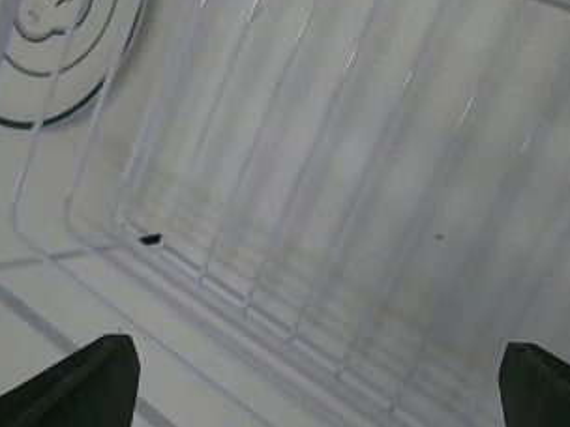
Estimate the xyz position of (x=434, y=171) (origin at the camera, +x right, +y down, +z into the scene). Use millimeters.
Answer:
(68, -19, 336)

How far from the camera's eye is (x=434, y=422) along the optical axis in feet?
1.08

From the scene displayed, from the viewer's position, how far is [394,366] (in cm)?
34.2

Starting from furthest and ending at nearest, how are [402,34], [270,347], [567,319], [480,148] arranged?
[270,347], [402,34], [480,148], [567,319]

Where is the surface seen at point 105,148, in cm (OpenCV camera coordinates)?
(-10.5, -3.8, 44.4)

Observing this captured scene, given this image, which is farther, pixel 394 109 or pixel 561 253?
pixel 394 109

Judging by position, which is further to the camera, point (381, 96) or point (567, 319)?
point (381, 96)

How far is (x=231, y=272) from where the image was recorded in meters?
0.39

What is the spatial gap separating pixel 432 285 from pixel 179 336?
150mm

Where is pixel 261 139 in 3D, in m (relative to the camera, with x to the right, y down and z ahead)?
(-0.012, -0.038, 0.387)

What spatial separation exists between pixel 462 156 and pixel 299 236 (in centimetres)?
9.2

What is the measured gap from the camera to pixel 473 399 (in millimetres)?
315

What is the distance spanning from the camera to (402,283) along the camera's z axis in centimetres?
34.2

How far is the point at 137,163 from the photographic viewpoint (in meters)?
0.43

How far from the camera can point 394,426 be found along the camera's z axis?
33.9 cm

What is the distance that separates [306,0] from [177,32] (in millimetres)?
79

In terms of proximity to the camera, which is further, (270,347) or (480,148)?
(270,347)

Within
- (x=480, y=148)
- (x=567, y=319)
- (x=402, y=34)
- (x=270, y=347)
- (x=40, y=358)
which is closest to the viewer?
(x=567, y=319)

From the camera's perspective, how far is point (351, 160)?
35.9 centimetres

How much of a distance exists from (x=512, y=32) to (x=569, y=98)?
3.9 cm

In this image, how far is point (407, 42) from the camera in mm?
346

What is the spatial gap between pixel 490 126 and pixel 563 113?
0.104 ft

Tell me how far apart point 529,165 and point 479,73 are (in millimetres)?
48
